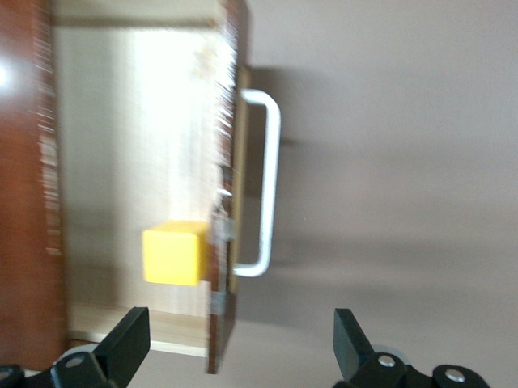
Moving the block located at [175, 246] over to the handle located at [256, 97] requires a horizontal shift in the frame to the right.
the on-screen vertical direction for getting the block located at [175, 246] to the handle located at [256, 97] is up
